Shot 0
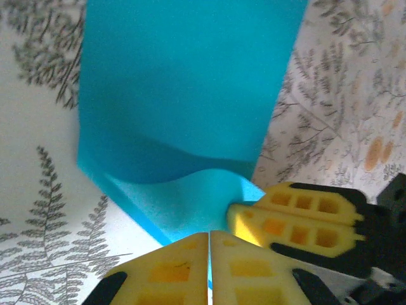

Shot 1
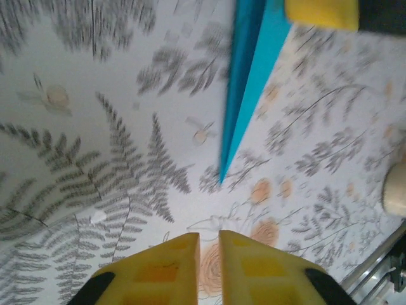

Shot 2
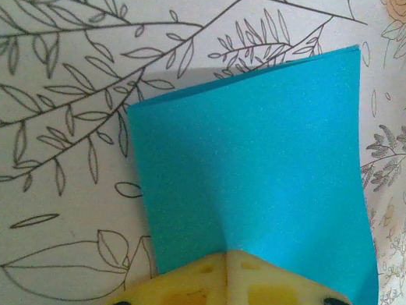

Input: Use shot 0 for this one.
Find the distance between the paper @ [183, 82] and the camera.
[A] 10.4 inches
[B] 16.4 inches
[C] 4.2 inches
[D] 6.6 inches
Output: [C]
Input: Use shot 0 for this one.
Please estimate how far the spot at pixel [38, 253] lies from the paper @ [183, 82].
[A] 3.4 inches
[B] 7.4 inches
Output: [A]
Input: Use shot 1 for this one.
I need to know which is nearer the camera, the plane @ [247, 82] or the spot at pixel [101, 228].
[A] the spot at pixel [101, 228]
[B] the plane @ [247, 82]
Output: [A]
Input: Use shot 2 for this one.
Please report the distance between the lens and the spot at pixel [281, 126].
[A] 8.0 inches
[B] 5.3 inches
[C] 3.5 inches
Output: [C]
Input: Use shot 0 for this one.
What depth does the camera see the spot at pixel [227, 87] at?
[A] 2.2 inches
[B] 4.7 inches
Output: [B]
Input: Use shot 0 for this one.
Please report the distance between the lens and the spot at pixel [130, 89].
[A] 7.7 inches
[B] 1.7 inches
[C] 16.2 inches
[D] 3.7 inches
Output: [D]
